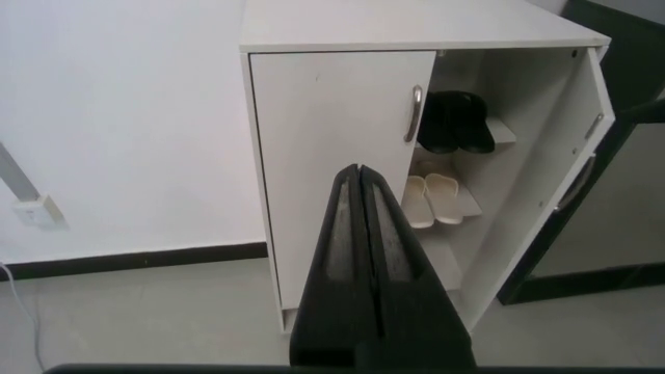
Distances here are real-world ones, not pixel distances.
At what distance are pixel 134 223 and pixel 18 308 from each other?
0.41 meters

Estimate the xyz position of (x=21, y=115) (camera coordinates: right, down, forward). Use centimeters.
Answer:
(-63.7, -15.5, 69.3)

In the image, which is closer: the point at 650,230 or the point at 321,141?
the point at 321,141

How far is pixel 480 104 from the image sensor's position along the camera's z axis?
0.68 m

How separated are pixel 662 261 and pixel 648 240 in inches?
8.43

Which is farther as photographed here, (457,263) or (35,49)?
(457,263)

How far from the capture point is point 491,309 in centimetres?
100.5

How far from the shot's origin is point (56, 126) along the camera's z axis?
2.353 feet

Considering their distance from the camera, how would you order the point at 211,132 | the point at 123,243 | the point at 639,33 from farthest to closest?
1. the point at 123,243
2. the point at 211,132
3. the point at 639,33

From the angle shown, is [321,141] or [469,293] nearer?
[321,141]

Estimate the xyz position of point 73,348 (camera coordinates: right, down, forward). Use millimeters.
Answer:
(-673, 412, 879)

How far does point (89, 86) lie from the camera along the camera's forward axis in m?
0.68

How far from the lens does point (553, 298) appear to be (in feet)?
3.40

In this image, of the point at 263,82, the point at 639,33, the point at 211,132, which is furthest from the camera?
the point at 211,132

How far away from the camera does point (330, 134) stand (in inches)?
19.37

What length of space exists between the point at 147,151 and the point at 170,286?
43.6 cm

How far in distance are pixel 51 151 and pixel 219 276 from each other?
531 millimetres

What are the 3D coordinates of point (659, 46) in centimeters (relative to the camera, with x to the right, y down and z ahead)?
(52.6, -23.2, 53.9)

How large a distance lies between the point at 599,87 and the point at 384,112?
1.010 ft

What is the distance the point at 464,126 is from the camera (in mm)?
655

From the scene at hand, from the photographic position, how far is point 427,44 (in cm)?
42.6

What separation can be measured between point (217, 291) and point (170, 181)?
0.36 m

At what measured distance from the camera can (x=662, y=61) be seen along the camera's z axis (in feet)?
1.76
